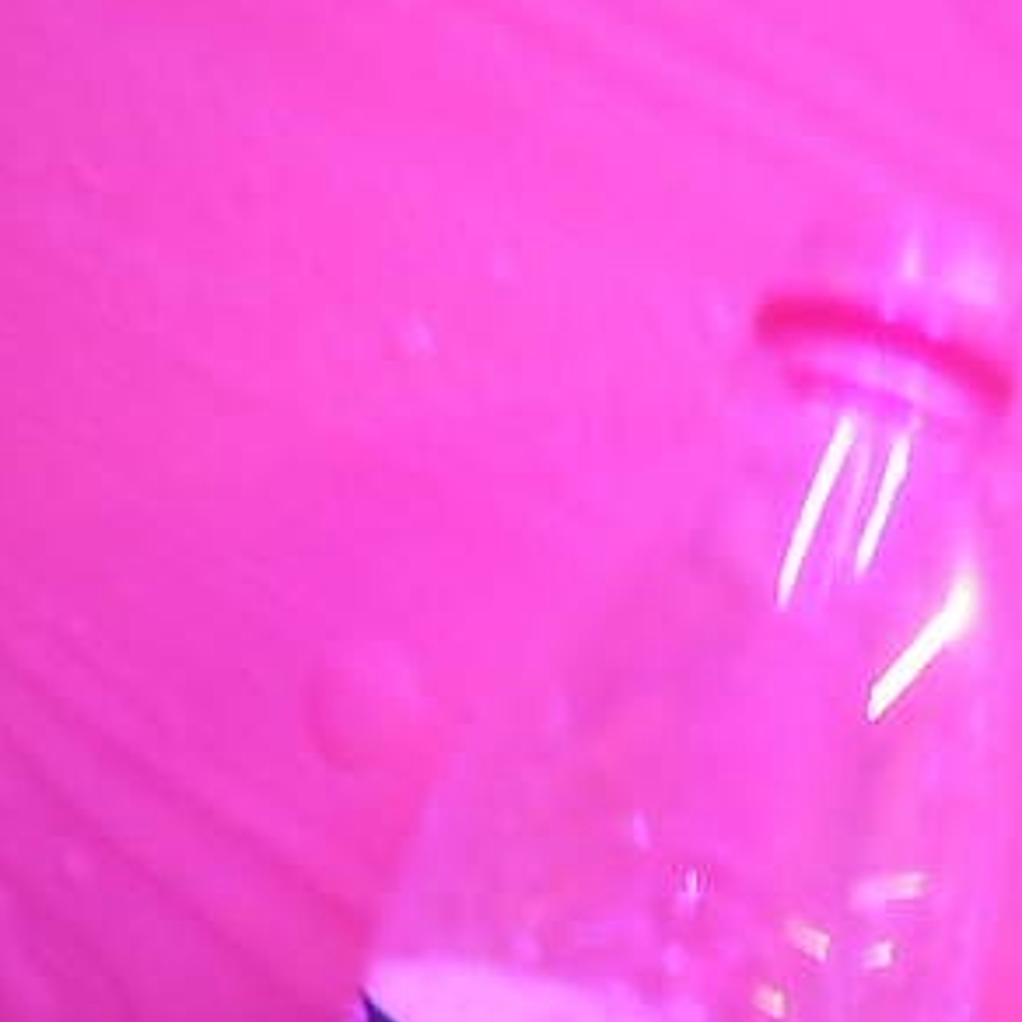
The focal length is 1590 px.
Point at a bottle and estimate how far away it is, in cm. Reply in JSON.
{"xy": [596, 915], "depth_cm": 21.1}
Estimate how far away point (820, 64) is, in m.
0.224
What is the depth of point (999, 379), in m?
0.216
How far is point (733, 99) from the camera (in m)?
0.224
